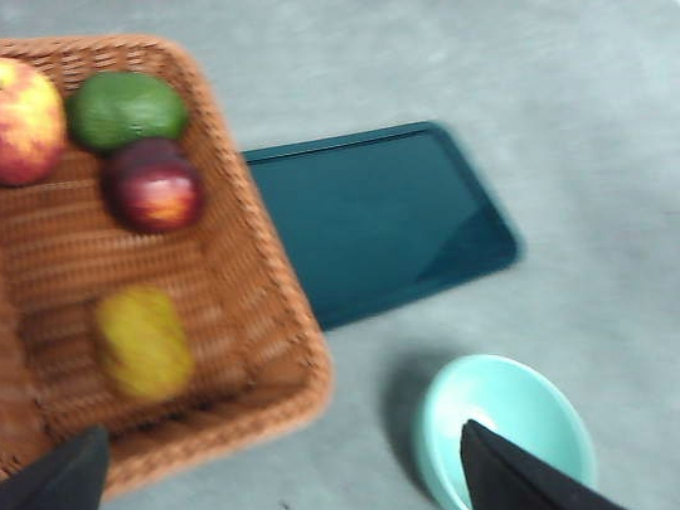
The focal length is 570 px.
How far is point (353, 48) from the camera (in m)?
0.58
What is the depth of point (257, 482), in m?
0.36
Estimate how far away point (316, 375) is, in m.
0.34
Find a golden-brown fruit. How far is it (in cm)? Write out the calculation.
Position in the image: (141, 343)
Edge pixels: (122, 290), (162, 400)
Size in the image = sqrt((162 - 122)**2 + (400 - 290)**2) = 117 px
Physical size ~ 6.8 cm
Distance = focal length * physical size / size in the image = 570 * 6.8 / 117 = 33.1 cm
